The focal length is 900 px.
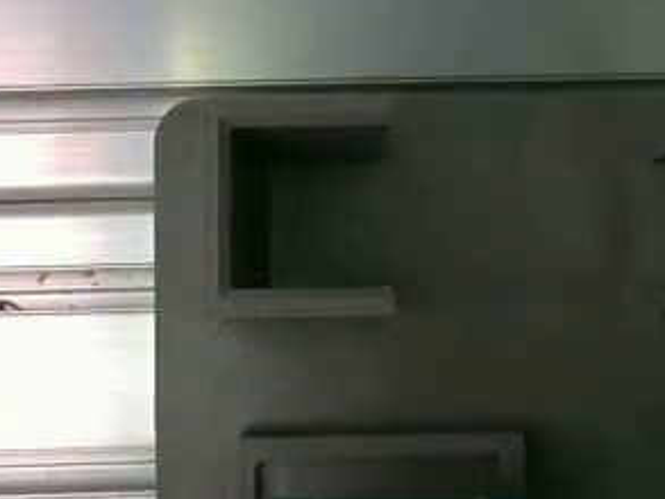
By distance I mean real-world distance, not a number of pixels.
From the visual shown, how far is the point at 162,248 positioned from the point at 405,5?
0.076 m

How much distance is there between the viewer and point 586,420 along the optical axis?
190 millimetres

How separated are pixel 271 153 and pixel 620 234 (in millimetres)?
77

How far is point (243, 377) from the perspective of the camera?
0.189 m

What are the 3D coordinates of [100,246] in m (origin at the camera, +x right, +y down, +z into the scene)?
(-0.051, -0.001, 0.198)

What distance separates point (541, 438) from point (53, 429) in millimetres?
105

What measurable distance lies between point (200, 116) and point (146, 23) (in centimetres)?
5.5

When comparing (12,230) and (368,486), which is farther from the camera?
(12,230)

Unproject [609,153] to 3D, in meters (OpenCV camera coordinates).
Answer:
(0.060, -0.021, 0.194)

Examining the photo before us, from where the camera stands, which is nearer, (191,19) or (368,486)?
(368,486)

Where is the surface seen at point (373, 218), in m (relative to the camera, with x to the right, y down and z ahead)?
(0.009, -0.007, 0.193)

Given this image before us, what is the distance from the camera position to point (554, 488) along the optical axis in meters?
0.190

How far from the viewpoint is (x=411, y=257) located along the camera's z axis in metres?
0.192

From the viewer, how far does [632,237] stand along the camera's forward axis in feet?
0.633

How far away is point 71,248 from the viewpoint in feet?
0.648

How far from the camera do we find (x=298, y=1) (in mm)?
201

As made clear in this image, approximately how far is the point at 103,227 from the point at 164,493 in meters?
0.059

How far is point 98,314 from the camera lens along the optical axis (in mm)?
195

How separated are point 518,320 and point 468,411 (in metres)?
0.022

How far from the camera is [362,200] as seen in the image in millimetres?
193
